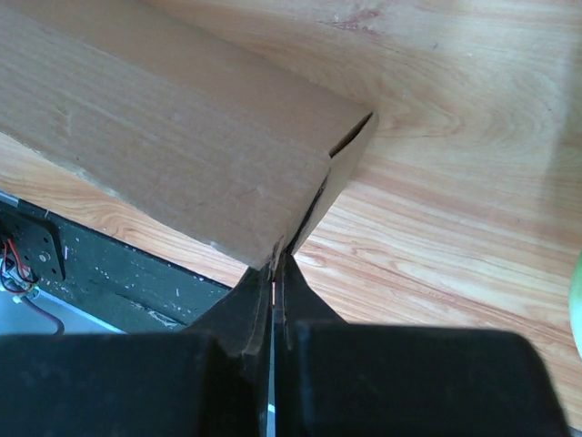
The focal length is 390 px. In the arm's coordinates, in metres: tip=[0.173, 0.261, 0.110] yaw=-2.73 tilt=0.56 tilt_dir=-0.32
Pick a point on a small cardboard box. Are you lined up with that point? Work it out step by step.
Small cardboard box: at (207, 137)
Going straight down, the gripper lands at: (335, 171)
Gap right in the image ≈ -0.013 m
Gap up in the image ≈ 0.049 m
Image right, in the arm's axes = (cos(yaw), sin(yaw)) = (cos(-2.73), sin(-2.73)) = (-0.916, -0.400)
Image up, in the arm's axes = (-sin(yaw), cos(yaw)) = (0.400, -0.916)
Move = gap right * image right + gap up * image up = -0.013 * (-0.916, -0.400) + 0.049 * (0.400, -0.916) = (0.032, -0.040) m
Target = tip + move = (0.173, 0.261) + (0.032, -0.040) = (0.205, 0.221) m
Length of the move = sqrt(0.032^2 + (-0.040)^2) = 0.051 m
Lined up (within 0.02 m)? 0.051 >= 0.02, so no
